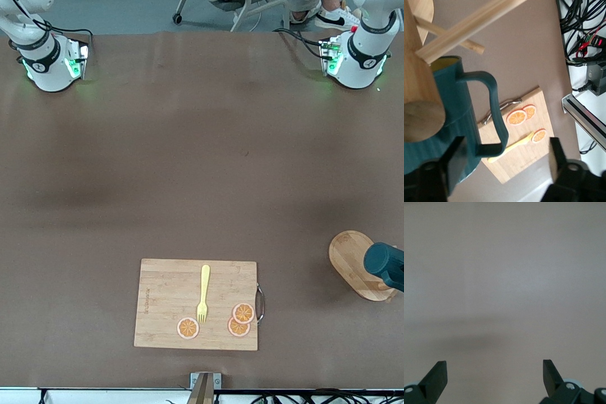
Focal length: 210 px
Query: Needed: the hand-frame displacement taking the fingertips to the cup at (448, 105).
Result: 1.7 inches left, 1.6 inches up, 0.3 inches back
